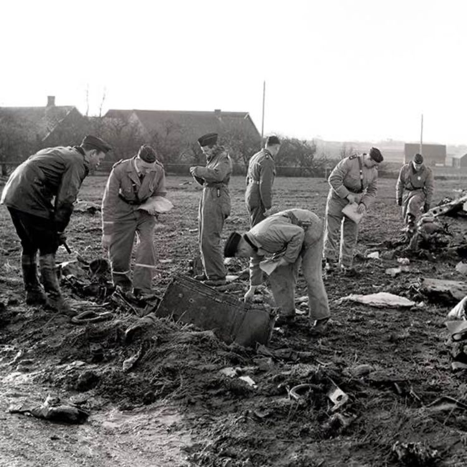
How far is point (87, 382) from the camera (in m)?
5.47
